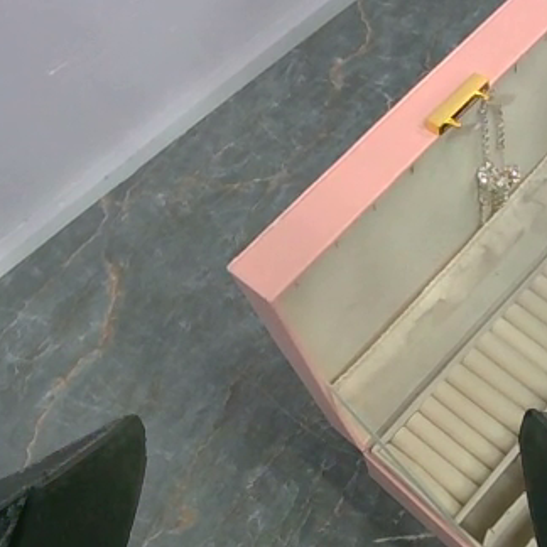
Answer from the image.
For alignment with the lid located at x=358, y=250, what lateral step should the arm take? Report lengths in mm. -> right: 12 mm
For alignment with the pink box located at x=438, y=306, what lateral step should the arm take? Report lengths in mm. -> right: 61 mm
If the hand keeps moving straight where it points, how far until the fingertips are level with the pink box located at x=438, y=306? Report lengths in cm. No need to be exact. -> 18 cm
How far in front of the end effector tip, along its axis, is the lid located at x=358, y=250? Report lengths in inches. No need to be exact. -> 6 in
